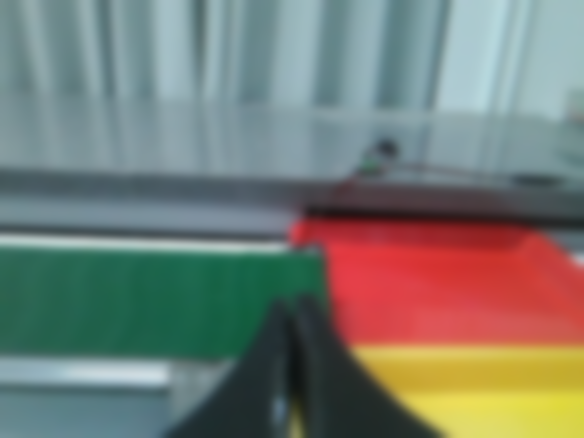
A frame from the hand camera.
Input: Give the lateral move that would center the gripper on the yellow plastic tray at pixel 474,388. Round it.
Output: right 6 inches
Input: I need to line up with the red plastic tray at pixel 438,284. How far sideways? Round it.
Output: right 7 inches
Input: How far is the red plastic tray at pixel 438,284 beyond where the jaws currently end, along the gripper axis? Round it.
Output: 14 inches
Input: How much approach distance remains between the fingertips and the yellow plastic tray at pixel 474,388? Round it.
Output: 7 inches
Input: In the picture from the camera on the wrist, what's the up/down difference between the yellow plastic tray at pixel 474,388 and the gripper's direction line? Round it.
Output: down 7 inches
